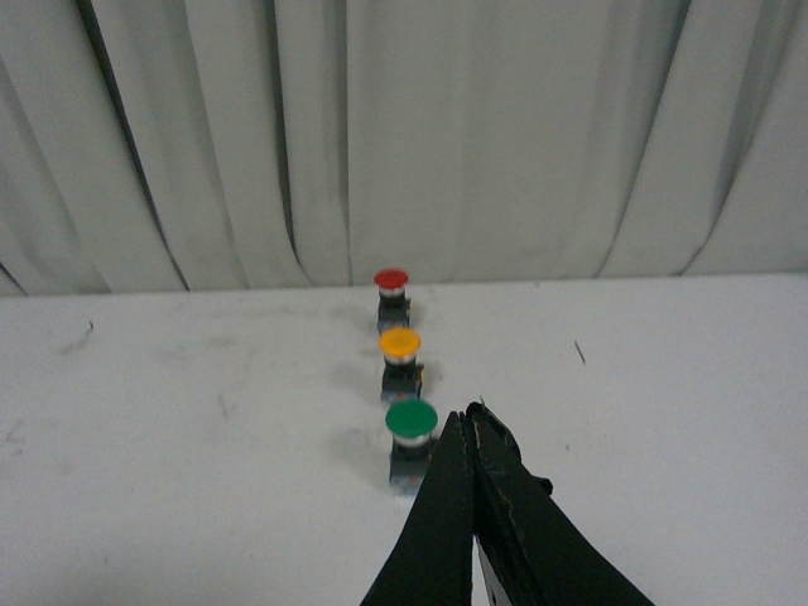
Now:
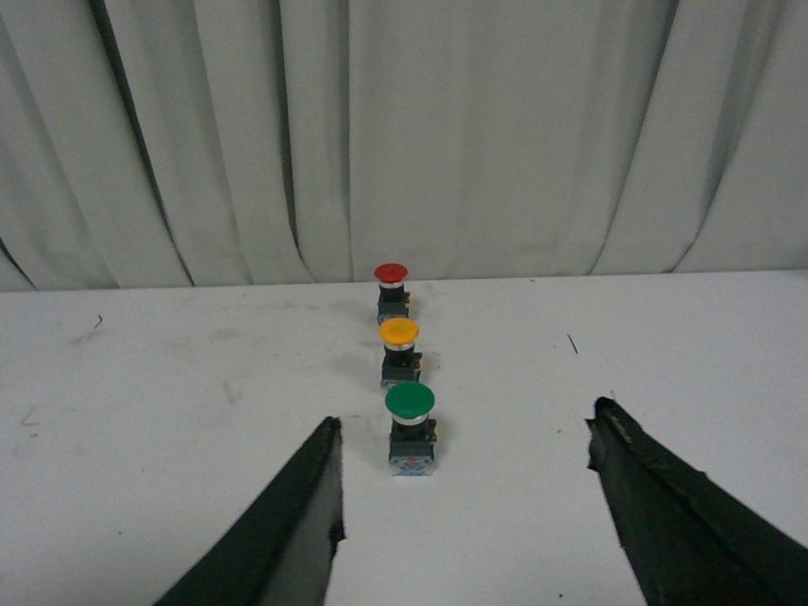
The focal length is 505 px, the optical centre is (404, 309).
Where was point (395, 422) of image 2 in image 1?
[396, 442]
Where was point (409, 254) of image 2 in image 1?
[410, 258]
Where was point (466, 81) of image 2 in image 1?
[469, 79]
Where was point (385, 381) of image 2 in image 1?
[386, 394]
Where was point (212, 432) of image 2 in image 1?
[205, 448]
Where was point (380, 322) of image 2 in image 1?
[381, 331]
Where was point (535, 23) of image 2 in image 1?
[541, 18]
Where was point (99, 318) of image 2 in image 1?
[89, 325]
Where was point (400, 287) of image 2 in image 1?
[401, 294]
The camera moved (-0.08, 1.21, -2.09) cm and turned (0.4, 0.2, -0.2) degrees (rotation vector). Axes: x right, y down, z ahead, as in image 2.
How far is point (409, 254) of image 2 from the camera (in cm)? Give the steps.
Same point in image 1: (410, 258)
Lens distortion: small
With the camera's turn undone = (410, 258) rotated by (-0.4, -0.2, 0.2) degrees = (408, 262)
Parallax in y = 262 - 254 = 8 px, too small to triangulate
Depth by eye ≈ 68.1 cm
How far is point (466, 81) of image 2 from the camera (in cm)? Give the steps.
Same point in image 1: (469, 79)
Lens distortion: small
With the camera's turn undone = (469, 79) rotated by (-0.4, -0.2, 0.2) degrees = (468, 84)
Parallax in y = 84 - 81 = 3 px, too small to triangulate
Depth by eye ≈ 54.4 cm
